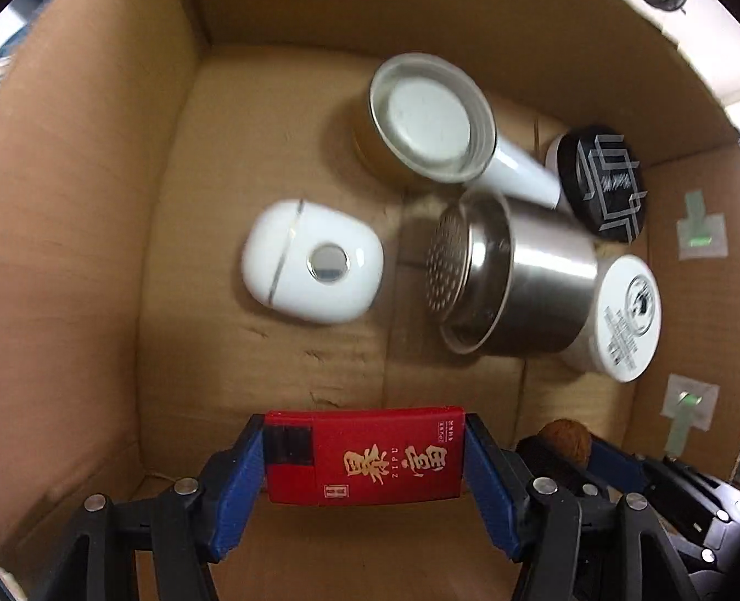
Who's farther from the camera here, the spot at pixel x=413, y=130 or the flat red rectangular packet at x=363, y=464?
spot at pixel x=413, y=130
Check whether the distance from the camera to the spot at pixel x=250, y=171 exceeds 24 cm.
No.
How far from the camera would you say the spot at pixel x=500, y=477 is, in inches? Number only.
2.8
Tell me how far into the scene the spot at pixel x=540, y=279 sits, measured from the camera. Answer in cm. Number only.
10.0
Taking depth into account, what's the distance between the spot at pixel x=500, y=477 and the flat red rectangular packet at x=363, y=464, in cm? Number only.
4.5
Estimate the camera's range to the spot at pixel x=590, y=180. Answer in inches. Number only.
5.7
